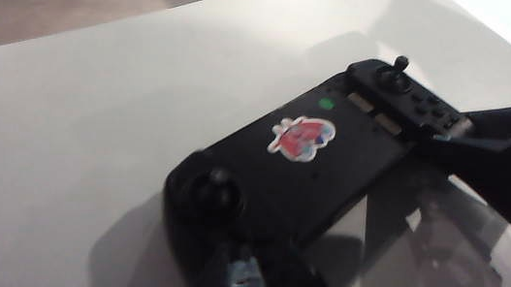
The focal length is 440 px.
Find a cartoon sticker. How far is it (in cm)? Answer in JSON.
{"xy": [302, 136], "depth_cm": 29.4}
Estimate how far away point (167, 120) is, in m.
0.31
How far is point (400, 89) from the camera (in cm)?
33.3
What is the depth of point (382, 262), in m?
0.28
